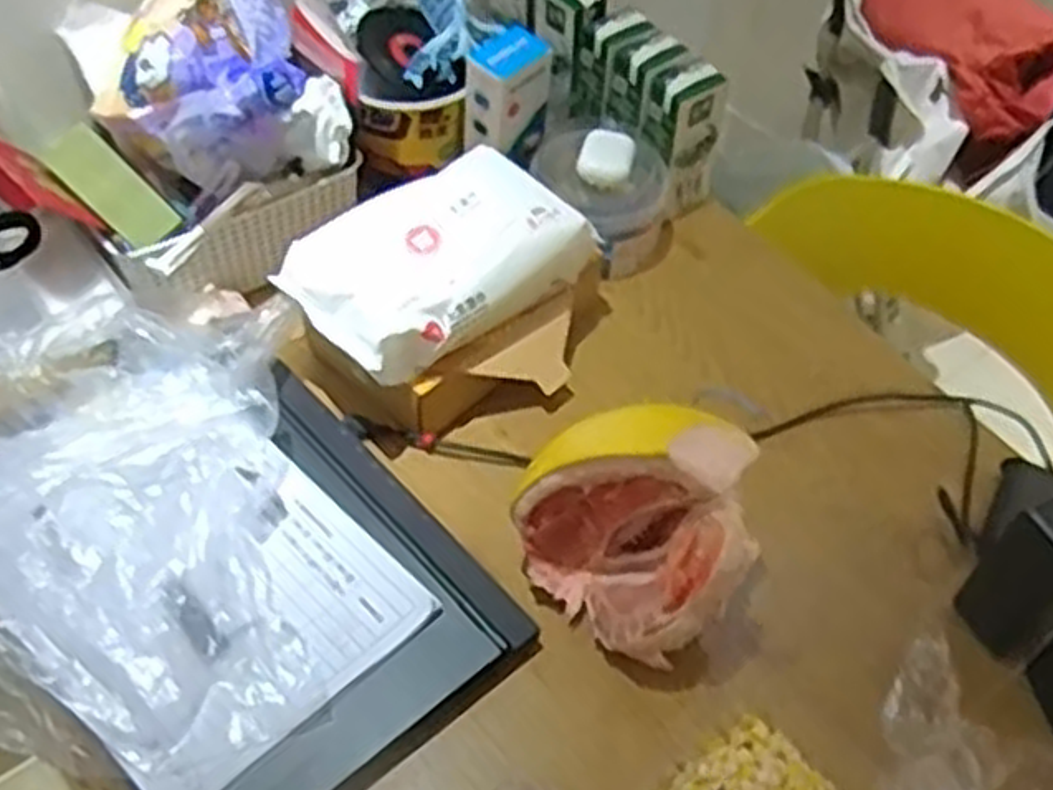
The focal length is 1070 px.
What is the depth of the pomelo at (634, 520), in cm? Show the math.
Edge pixels: (650, 403), (650, 669)
Real size ≈ 17.8 cm
Size in the image = 669 − 403 = 266 px
Depth = focal length × real size ÷ size in the image = 1070 × 17.8 ÷ 266 = 71.6 cm
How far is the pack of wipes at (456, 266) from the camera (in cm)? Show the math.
Edge pixels: (318, 334), (555, 193)
Real size ≈ 20.9 cm
Size in the image = √((555 − 318)² + (334 − 193)²) = 276 px
Depth = focal length × real size ÷ size in the image = 1070 × 20.9 ÷ 276 = 81.0 cm
